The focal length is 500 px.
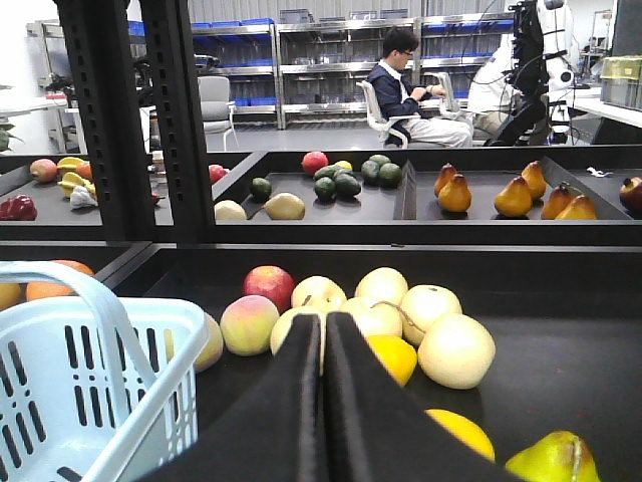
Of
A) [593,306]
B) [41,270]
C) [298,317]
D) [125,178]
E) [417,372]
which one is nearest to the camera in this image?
[298,317]

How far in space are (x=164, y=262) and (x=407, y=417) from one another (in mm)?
803

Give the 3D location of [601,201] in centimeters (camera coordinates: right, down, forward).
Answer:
(57.7, -5.3, 102.8)

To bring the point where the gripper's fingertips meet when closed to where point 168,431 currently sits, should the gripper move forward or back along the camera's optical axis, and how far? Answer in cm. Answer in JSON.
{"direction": "forward", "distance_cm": 26.5}

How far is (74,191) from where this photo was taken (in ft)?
4.286

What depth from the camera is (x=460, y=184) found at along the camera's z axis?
111.4 cm

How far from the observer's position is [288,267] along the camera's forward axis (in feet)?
2.663

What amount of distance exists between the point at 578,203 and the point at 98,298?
2.916ft

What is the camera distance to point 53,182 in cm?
161.9

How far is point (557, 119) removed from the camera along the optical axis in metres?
2.164

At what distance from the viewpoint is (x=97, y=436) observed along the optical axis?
0.496m

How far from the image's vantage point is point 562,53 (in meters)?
2.064

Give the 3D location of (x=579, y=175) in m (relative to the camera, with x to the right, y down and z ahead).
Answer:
(0.725, -0.145, 1.402)

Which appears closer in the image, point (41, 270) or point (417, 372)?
point (41, 270)

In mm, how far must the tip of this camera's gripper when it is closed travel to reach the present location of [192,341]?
297

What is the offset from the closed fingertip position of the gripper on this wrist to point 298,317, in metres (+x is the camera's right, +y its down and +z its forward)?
(-0.005, -0.010, -0.010)

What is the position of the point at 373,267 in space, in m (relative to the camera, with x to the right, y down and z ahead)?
(0.085, 0.065, 0.793)

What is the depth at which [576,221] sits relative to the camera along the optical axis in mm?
850

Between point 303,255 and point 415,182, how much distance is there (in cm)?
68.4

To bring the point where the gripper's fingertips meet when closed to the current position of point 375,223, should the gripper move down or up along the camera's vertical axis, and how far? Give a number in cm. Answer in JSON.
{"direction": "up", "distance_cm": 3.6}

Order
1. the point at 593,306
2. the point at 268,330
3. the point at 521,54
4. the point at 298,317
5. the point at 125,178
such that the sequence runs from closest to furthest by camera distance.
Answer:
the point at 298,317, the point at 268,330, the point at 593,306, the point at 125,178, the point at 521,54

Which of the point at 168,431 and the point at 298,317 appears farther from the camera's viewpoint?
the point at 168,431

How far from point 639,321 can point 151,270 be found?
714 mm

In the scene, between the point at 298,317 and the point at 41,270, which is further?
the point at 41,270

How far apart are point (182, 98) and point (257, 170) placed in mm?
660

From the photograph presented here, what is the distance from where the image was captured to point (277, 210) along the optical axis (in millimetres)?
1058

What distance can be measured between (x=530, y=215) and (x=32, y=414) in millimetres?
992
